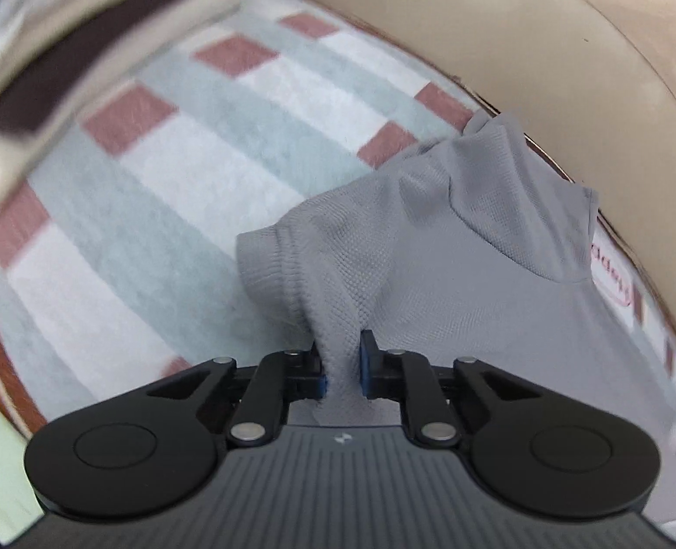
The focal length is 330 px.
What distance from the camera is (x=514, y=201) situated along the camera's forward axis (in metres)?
0.255

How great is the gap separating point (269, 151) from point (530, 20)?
1.163 feet

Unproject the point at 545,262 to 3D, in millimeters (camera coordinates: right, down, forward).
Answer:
(191, -10, 253)

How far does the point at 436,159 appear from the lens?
0.253 metres

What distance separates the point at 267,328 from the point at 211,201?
0.310ft

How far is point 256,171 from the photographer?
221mm

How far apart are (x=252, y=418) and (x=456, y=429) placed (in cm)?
4.5

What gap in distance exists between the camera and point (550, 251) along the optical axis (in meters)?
0.262

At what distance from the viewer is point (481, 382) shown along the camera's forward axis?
0.079 m

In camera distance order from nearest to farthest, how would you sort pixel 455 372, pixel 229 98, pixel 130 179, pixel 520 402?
1. pixel 520 402
2. pixel 455 372
3. pixel 130 179
4. pixel 229 98

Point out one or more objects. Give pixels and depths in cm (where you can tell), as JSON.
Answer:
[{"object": "checked blanket", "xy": [163, 167], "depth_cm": 20.0}, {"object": "collar", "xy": [525, 219], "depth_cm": 25.4}, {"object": "ribbed sleeve cuff", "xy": [272, 262]}, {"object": "grey shirt", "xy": [446, 262], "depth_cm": 22.5}]

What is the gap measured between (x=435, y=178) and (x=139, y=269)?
0.733ft

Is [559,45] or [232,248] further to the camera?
[559,45]

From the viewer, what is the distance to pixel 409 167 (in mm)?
239

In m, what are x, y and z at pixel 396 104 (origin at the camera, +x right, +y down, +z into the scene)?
(0.063, -0.183, 0.309)

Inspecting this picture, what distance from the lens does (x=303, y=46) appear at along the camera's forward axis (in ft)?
1.007

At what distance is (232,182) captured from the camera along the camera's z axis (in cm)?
21.2

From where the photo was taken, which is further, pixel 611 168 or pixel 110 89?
pixel 611 168
